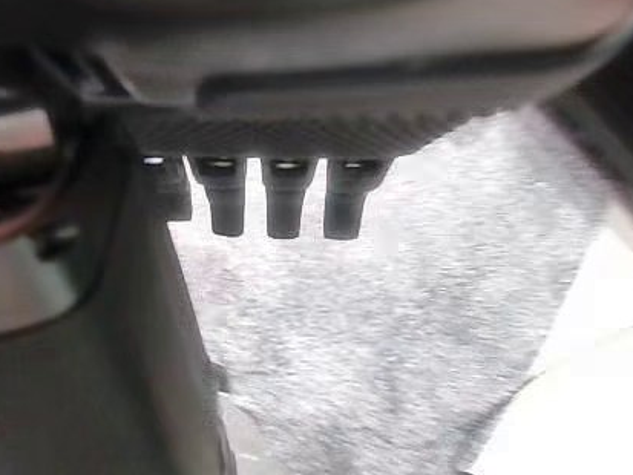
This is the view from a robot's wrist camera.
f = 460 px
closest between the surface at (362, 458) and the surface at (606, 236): The surface at (362, 458)
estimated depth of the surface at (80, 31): 48 mm
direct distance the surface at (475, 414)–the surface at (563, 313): 174 mm
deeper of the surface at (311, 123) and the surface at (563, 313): The surface at (563, 313)
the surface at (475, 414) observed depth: 541 mm
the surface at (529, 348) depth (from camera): 583 mm
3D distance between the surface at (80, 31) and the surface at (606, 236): 724 mm
